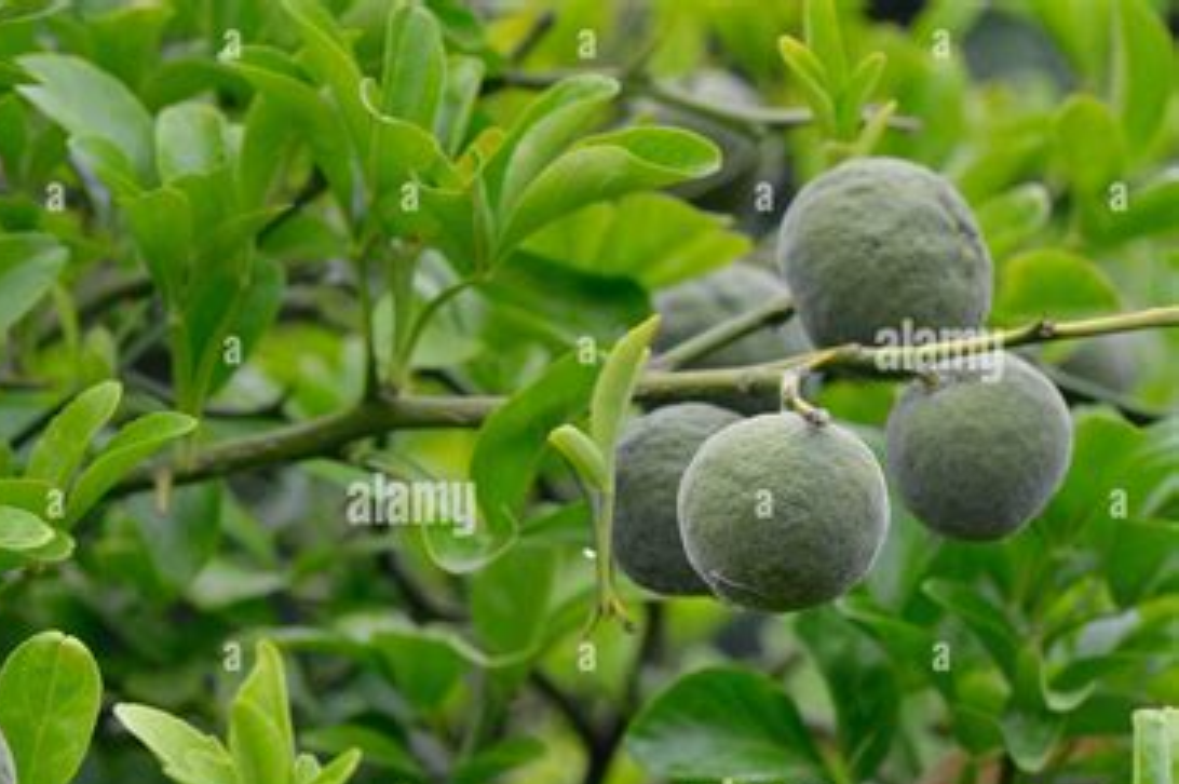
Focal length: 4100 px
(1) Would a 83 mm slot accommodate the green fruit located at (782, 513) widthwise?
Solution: Yes
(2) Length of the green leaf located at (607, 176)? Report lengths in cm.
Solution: 4.3 cm
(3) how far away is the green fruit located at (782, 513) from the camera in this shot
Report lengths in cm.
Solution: 74.4 cm
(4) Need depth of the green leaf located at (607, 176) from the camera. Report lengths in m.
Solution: 0.811 m
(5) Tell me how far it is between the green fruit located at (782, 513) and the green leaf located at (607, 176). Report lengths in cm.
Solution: 9.9 cm
